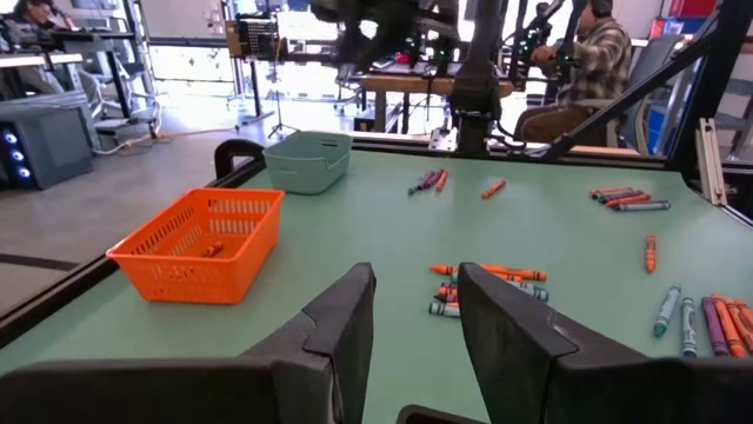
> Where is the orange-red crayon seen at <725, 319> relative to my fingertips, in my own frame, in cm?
29.5 cm right, then 14.5 cm down, then 18.7 cm forward.
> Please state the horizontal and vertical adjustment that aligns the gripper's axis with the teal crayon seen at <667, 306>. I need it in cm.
25.9 cm right, then 14.5 cm down.
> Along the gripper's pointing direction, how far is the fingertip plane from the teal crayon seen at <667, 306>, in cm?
20.7 cm.
